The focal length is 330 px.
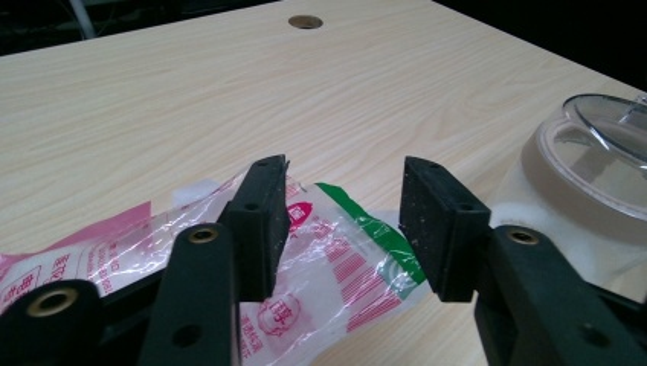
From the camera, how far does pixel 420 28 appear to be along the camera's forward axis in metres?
0.49

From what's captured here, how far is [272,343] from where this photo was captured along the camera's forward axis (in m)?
0.14

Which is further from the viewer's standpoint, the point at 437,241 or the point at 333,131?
the point at 333,131

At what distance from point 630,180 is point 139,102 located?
37.2cm

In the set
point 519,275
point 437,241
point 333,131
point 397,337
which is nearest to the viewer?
point 519,275

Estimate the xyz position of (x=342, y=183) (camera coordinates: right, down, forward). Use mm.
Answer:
(15, 0, 266)

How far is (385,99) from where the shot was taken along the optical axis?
35.1cm

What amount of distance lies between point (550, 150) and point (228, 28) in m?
0.41

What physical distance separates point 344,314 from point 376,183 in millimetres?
143

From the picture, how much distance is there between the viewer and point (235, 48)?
405 millimetres

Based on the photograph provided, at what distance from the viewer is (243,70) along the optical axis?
37.0 cm

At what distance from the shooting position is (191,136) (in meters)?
0.29

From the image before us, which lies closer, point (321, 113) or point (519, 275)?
point (519, 275)

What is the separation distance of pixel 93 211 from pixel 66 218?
17mm

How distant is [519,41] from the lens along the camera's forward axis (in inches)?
18.95

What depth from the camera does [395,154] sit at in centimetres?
29.5

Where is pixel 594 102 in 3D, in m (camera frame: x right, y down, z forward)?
(0.158, -0.047, 0.192)

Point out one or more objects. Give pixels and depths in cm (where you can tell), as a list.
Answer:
- packet [336, 267]: 16.0 cm
- mug [586, 153]
